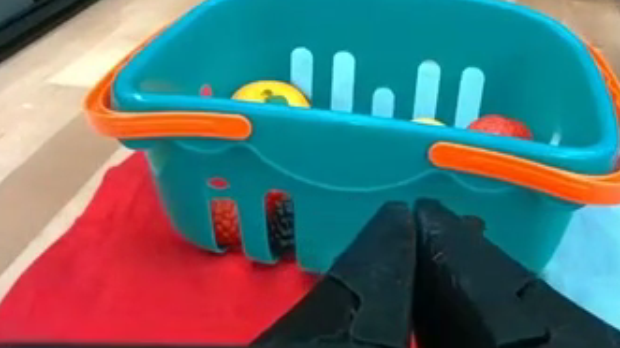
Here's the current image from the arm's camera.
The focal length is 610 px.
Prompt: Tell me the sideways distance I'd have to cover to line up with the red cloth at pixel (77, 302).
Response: 136 mm to the left, roughly.

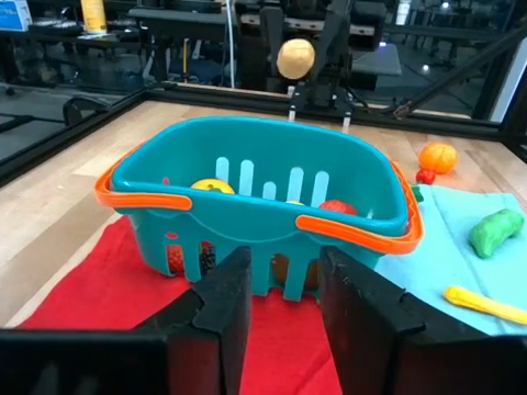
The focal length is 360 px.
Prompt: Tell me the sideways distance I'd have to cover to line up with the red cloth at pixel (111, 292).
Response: 125 mm to the left, roughly.

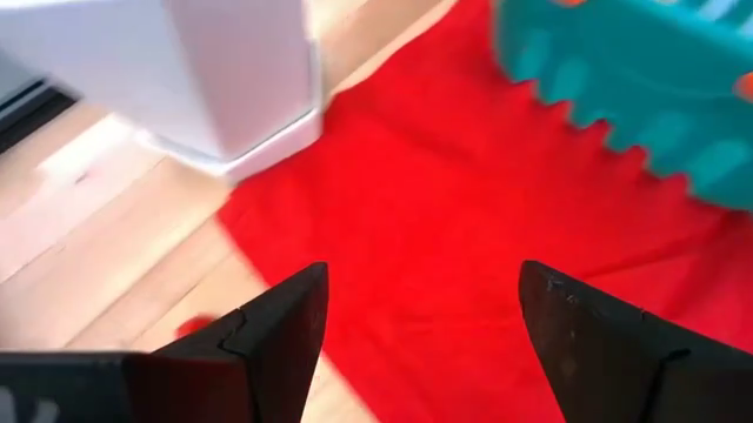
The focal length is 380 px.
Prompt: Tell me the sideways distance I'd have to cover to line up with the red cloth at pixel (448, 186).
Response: 31 mm to the right, roughly.

